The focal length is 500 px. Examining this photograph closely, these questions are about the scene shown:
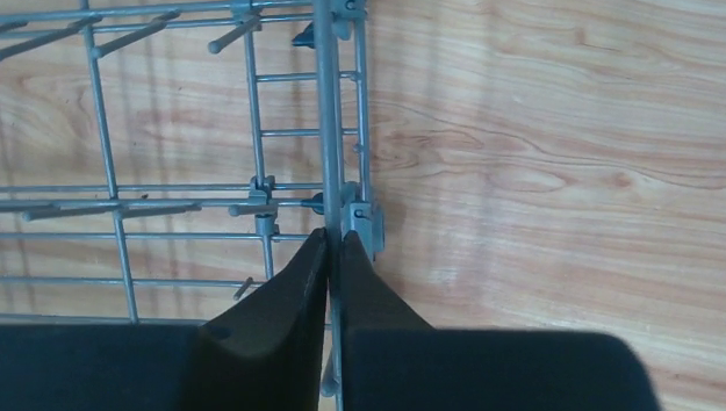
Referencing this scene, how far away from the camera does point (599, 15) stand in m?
0.260

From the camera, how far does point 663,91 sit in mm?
266

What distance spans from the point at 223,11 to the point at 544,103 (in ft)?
0.622

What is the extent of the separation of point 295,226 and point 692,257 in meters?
0.232

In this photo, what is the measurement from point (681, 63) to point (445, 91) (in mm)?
124

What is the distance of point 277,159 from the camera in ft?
0.985

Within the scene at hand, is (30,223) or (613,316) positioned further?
(30,223)

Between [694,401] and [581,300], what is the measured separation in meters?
0.095

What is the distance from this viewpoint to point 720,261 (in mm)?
288

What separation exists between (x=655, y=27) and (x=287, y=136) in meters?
0.209

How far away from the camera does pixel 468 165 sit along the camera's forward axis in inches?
11.36

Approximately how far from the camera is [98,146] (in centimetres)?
31.2

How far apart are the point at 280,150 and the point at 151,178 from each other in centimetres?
8.7

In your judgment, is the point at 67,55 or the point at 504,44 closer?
the point at 504,44

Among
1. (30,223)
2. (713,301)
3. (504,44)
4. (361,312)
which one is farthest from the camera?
(30,223)

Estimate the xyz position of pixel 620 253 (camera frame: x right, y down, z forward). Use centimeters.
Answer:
(15.0, 2.8, 29.3)

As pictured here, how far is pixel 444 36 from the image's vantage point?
0.271 metres

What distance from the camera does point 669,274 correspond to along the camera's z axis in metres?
0.293

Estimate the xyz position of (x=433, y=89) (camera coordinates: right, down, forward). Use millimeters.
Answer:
(40, -65, 280)

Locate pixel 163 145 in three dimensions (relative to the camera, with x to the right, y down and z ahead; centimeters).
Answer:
(-12.4, -3.7, 30.6)

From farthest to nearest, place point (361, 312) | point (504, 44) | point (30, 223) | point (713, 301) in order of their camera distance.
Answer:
point (30, 223), point (713, 301), point (504, 44), point (361, 312)

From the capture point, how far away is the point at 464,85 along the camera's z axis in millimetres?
277

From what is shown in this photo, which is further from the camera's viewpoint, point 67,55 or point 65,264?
point 65,264
